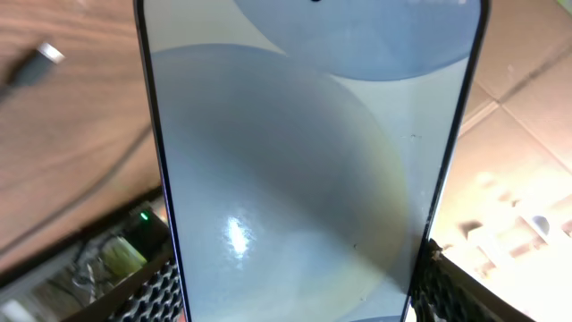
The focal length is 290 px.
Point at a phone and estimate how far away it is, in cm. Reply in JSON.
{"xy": [308, 89], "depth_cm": 7.1}
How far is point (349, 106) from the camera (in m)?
0.07
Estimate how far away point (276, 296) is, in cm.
9.5
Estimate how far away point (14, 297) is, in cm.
35.3
